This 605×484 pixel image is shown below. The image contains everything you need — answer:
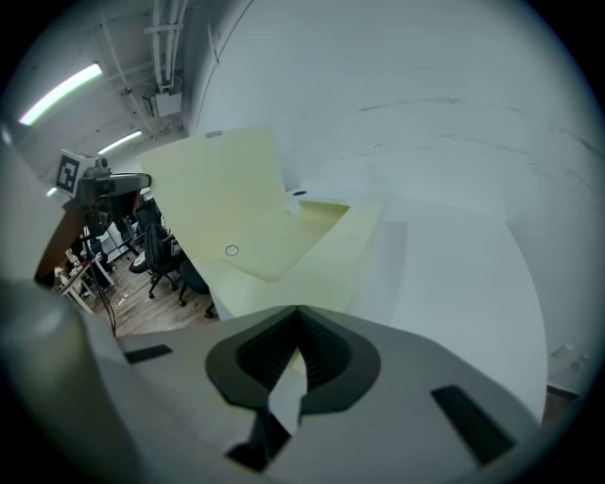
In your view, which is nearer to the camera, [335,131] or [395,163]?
[395,163]

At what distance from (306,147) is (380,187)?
41.3cm

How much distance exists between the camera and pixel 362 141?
44.6 cm

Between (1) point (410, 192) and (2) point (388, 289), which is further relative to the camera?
(1) point (410, 192)

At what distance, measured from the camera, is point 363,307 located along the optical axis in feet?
0.56

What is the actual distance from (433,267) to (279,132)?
93.2 cm

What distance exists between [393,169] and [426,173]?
0.369 ft

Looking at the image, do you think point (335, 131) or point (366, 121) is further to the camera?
point (335, 131)

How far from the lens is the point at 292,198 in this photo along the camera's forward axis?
25.04 inches

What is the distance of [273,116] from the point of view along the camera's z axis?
68.6 cm

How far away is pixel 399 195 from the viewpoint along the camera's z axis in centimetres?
44.6

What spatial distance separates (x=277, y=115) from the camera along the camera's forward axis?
2.173 ft

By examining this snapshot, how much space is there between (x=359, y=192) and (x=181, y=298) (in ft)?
5.93

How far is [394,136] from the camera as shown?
1.179 feet

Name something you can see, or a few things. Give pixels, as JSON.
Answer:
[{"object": "back sheet", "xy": [331, 245]}, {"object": "raised cover", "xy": [222, 198]}]

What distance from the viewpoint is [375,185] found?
50.0 centimetres

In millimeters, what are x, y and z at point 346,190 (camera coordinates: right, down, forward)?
(186, -210, 585)

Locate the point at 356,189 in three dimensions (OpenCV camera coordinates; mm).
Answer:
(227, -210, 568)
